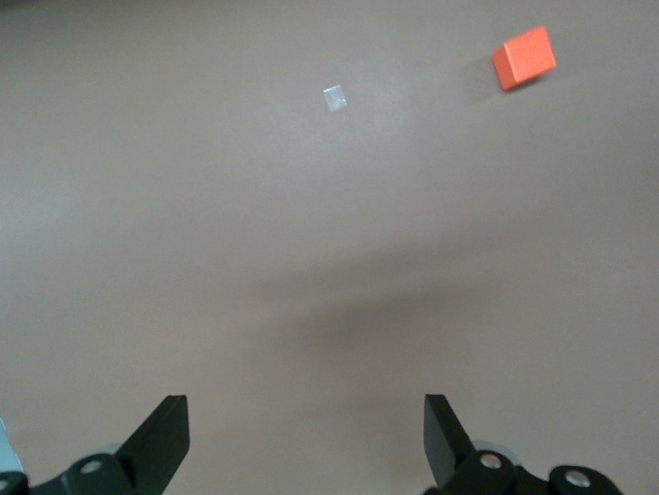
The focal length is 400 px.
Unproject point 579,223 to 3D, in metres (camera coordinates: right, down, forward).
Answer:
(0.340, -0.040, 0.547)

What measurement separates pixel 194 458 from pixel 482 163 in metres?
0.651

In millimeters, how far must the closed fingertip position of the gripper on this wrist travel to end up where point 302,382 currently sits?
481

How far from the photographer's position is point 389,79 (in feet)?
1.743

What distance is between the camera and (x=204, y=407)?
64.5cm

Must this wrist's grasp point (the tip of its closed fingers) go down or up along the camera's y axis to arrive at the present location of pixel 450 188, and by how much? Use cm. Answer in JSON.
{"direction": "up", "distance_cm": 15.0}

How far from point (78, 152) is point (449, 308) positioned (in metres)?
0.591

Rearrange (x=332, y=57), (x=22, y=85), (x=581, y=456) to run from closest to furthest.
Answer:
(x=332, y=57) < (x=22, y=85) < (x=581, y=456)

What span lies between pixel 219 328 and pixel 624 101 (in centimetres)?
64.5

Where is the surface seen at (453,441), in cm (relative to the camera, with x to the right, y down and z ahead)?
(3.5, 5.5, 11.6)

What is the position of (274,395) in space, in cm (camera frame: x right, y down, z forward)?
(-9.2, 22.7, 63.1)

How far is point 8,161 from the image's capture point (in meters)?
0.593

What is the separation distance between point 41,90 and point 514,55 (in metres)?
0.643

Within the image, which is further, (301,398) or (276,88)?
(301,398)

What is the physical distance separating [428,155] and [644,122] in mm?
279

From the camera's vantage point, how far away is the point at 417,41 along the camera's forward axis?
1.706ft

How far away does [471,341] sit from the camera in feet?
1.935

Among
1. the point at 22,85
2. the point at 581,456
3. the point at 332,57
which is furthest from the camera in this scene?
the point at 581,456

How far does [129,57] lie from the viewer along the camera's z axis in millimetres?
551

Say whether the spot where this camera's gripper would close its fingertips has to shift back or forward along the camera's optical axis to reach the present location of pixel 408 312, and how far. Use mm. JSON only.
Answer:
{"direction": "forward", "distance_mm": 424}

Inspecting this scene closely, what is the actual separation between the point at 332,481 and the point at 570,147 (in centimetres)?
61.9

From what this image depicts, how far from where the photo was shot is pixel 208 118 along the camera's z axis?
55.9 cm

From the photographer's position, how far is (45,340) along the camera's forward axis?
64.5cm

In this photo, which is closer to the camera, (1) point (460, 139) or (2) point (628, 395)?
(1) point (460, 139)

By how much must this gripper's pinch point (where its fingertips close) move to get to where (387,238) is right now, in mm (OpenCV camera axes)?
(89, -81, 407)

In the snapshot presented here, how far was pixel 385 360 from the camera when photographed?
1.986 ft
